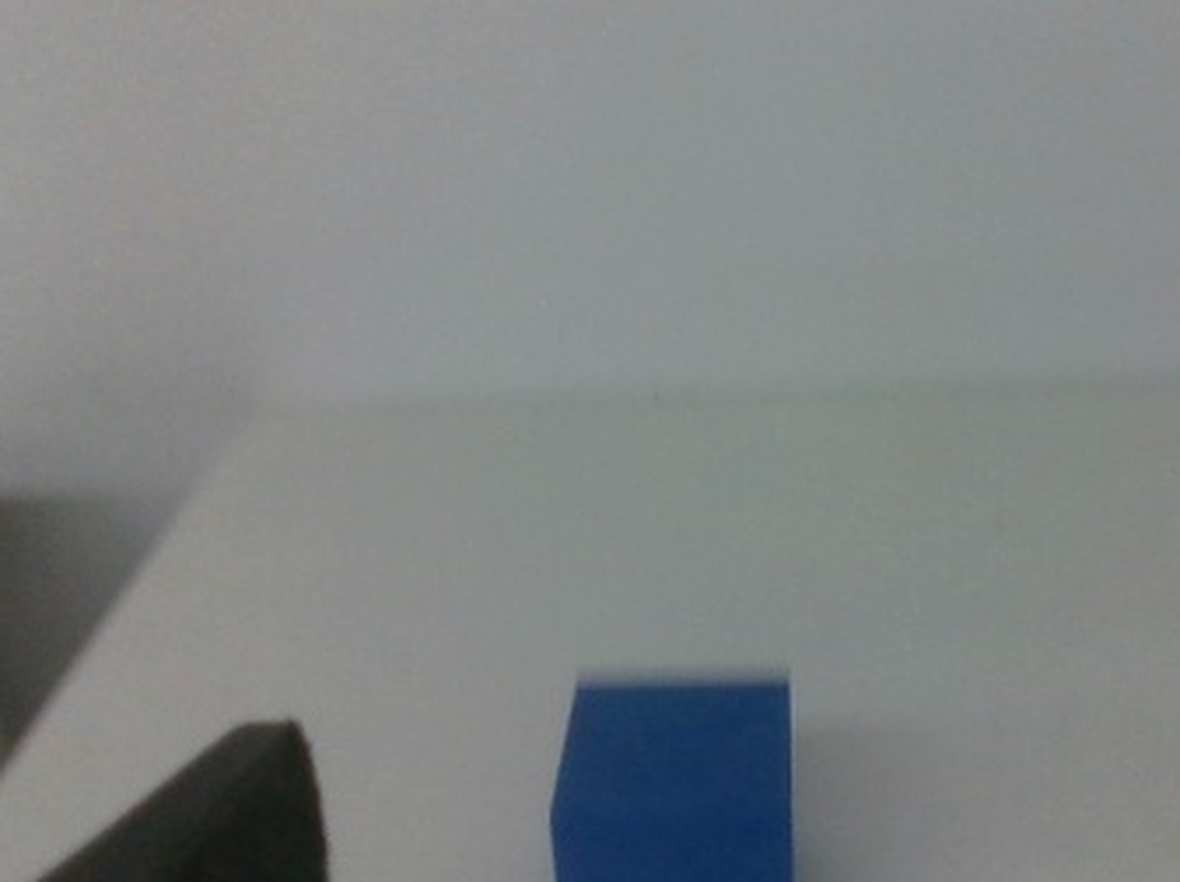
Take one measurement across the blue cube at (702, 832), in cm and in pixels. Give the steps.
Physical size ~ 4.9 cm
Endpoints: (551, 835), (792, 831)
Size in the image = sqrt((792 - 551)**2 + (835 - 831)**2) = 241 px
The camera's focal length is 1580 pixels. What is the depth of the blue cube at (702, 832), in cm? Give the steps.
Depth = focal length * physical size / size in the image = 1580 * 4.9 / 241 = 32.1 cm
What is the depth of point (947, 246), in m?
0.624
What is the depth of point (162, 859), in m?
0.094
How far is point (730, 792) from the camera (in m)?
0.325
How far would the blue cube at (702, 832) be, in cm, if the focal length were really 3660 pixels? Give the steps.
Depth = focal length * physical size / size in the image = 3660 * 4.9 / 241 = 74.4 cm
